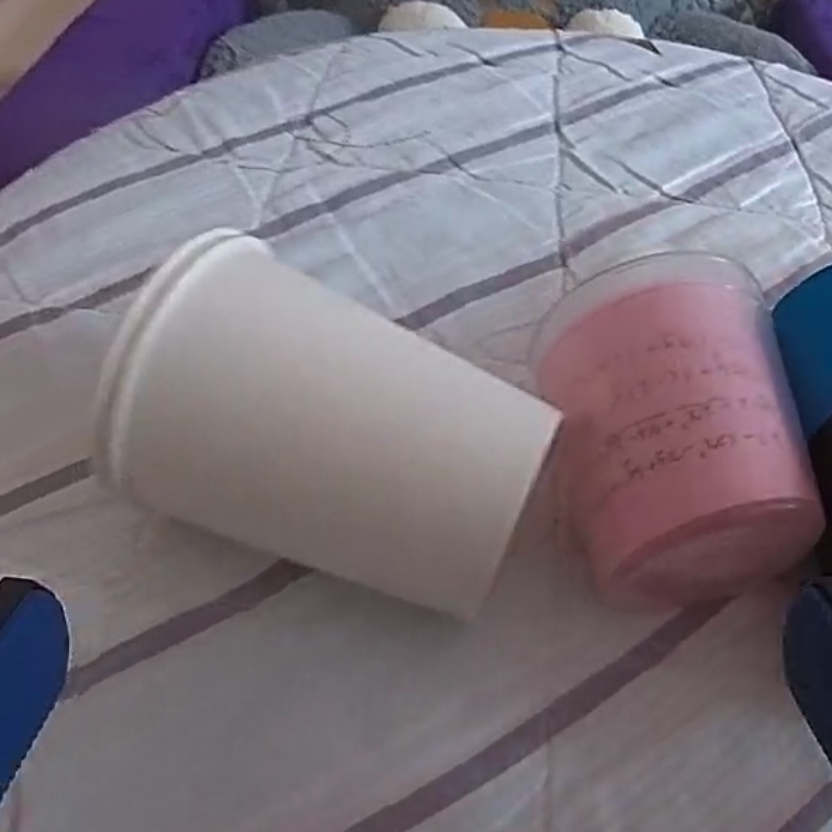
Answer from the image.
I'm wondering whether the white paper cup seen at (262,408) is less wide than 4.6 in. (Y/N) Y
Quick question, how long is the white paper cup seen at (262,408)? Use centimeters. 9.3 cm
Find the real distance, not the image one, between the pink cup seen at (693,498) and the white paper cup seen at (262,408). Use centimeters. 9.3 cm
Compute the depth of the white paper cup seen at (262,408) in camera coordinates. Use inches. 7.2 in
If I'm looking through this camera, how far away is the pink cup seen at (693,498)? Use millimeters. 175 mm
